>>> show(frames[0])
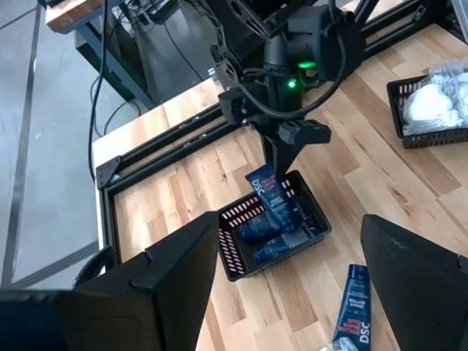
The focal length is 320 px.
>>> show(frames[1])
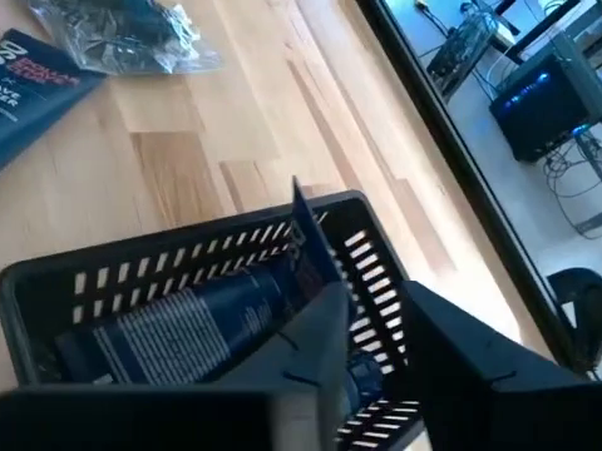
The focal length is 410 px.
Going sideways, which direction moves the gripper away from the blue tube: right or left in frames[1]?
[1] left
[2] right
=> 2
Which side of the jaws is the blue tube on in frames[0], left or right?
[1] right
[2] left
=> 1
